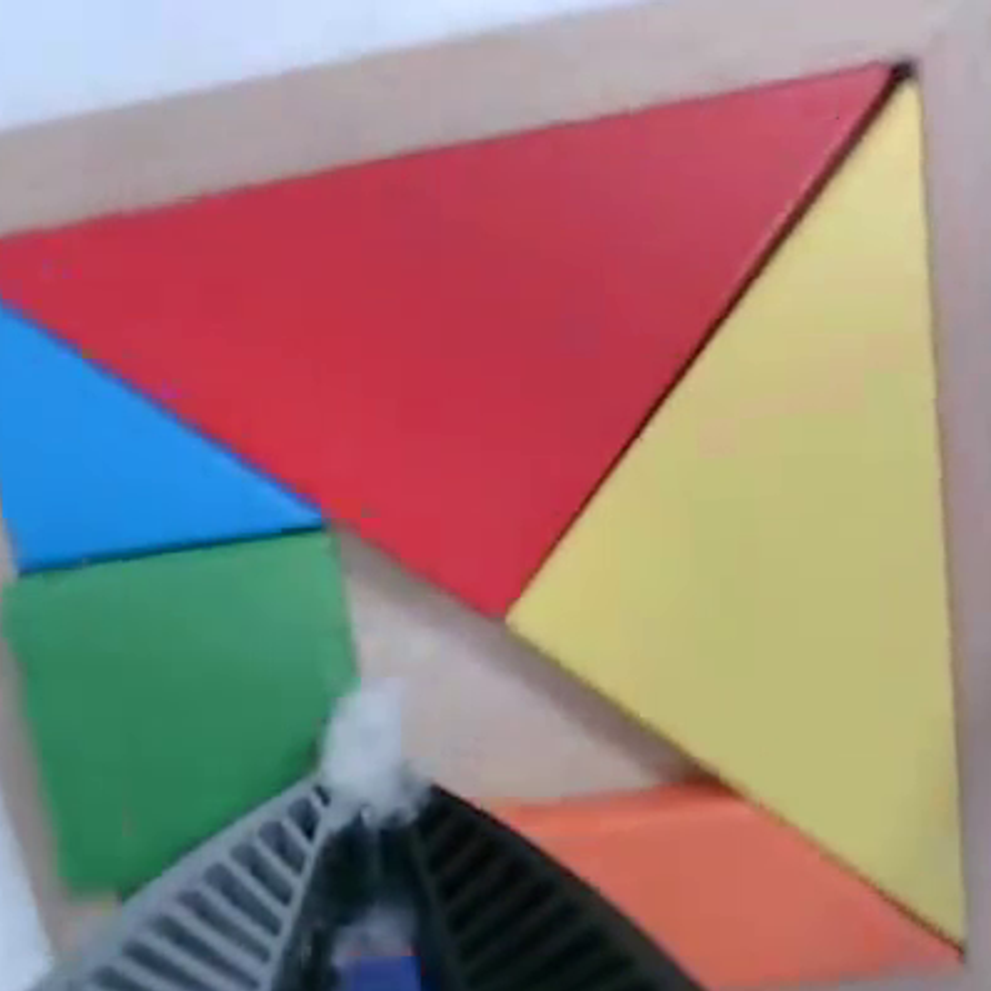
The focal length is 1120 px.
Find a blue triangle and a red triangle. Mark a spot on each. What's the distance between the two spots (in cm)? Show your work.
Blue triangle: pixel (100, 474), depth ≈ 12.4 cm
Red triangle: pixel (432, 337), depth ≈ 12.0 cm
Offset in the image plane ≈ 3.9 cm
Depth offset = 12.4 − 12.0 = 0.4 cm
Distance = √(offset in the image plane² + depth offset²) = √(3.9² + 0.4²) = 3.9 cm
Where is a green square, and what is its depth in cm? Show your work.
Pixel: (183, 673)
Edges: (34, 741), (346, 689)
Size in pixels = √((346 − 34)² + (741 − 689)²) = 316 px
Physical size ≈ 3.7 cm
Distance from the camera = focal length × physical size / size in pixels = 1120 × 3.7 / 316 = 13.1 cm
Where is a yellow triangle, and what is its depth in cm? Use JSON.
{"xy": [748, 583], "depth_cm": 12.6}
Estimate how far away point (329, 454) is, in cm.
12.3
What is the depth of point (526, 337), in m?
0.12
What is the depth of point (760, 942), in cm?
13.8
